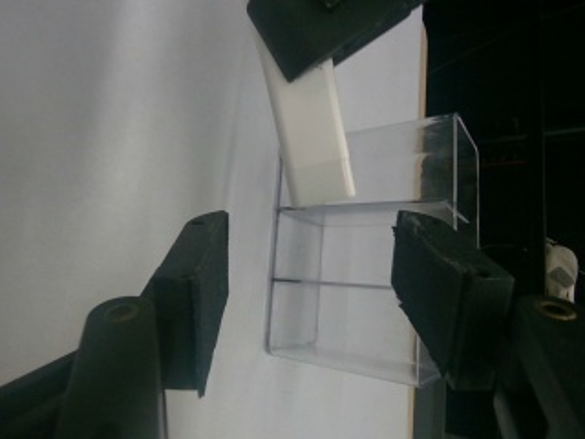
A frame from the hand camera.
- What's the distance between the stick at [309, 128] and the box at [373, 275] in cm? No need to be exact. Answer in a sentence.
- Between the stick at [309, 128] and the box at [373, 275], the distance is 11 cm.
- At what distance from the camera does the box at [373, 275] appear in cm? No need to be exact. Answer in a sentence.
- The box at [373, 275] sits 20 cm from the camera.
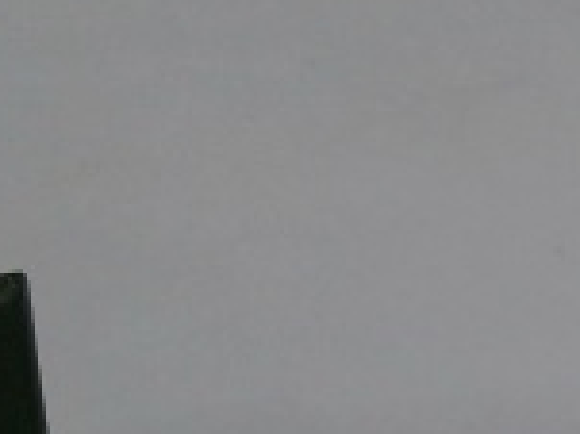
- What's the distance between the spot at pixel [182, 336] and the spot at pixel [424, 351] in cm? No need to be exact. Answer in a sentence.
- Between the spot at pixel [182, 336] and the spot at pixel [424, 351], the distance is 6 cm.
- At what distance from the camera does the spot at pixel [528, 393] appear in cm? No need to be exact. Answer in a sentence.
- The spot at pixel [528, 393] sits 20 cm from the camera.
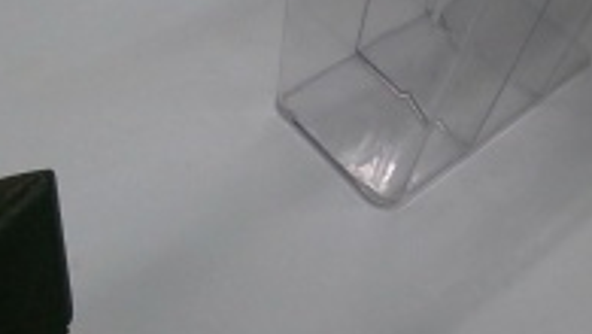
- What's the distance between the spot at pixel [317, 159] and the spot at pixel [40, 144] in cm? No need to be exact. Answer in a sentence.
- Between the spot at pixel [317, 159] and the spot at pixel [40, 144], the distance is 9 cm.
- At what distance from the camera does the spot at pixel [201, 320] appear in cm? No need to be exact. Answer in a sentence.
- The spot at pixel [201, 320] sits 19 cm from the camera.
